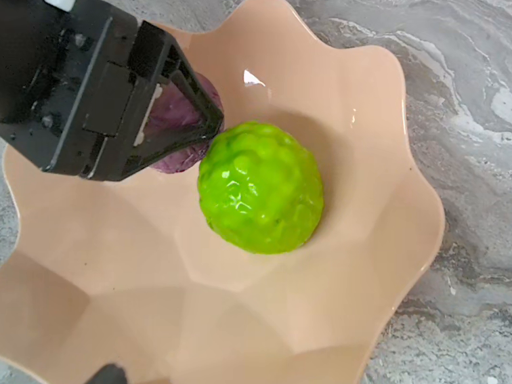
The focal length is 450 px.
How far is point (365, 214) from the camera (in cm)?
26.4
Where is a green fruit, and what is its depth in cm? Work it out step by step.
Position in the image: (261, 187)
Opposite edges: (206, 157), (319, 224)
Size in pixels = √((319 - 206)² + (224 - 157)²) = 131 px
Real size ≈ 7.2 cm
Depth = focal length × real size / size in pixels = 450 × 7.2 / 131 = 24.7 cm
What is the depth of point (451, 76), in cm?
33.4
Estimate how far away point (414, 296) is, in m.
0.266
